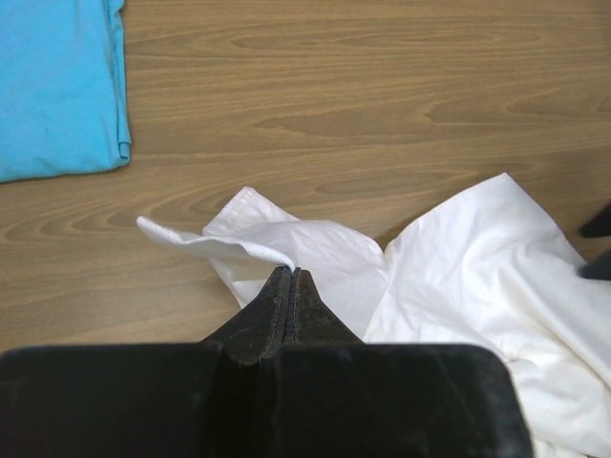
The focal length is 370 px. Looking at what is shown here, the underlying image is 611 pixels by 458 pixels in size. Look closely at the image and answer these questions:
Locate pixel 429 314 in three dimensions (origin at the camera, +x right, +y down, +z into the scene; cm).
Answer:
(10.7, 7.1, 33.1)

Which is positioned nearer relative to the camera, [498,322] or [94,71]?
[94,71]

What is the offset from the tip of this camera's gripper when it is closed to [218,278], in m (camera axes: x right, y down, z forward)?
(-0.073, 0.022, 0.176)

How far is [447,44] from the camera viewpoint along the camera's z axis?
0.438m

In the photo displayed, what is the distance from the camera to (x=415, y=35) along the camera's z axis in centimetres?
43.1

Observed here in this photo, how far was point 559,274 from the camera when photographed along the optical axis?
365 mm

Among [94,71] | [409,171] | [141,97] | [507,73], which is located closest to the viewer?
[94,71]

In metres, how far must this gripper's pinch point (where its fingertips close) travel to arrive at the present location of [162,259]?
0.208

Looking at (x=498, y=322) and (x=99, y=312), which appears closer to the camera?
(x=99, y=312)

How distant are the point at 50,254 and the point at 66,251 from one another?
0.040 ft

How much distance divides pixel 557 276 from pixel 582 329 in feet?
0.178

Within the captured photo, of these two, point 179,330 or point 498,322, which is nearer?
point 179,330

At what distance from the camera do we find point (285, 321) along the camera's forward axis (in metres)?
0.092

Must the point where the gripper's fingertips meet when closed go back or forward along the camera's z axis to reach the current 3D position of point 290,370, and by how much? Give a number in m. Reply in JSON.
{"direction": "back", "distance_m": 0.116}

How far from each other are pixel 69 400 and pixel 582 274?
1.452 ft

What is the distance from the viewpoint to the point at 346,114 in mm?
388

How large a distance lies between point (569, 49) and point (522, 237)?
0.292 metres

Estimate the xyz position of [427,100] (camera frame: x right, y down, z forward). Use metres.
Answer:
(0.132, -0.149, 0.414)

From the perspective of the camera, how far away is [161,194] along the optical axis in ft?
1.088

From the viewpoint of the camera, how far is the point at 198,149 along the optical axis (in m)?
0.347

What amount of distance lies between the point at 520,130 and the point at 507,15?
0.161m

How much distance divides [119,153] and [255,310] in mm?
279

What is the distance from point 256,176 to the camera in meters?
0.354

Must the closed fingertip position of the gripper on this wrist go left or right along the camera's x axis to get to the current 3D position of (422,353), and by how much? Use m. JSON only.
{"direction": "right", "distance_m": 0.016}

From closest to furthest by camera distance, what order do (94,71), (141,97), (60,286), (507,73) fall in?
(60,286), (94,71), (141,97), (507,73)

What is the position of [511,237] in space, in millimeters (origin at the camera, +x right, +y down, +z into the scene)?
(202, 3, 370)

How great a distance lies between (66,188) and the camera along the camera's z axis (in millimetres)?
316
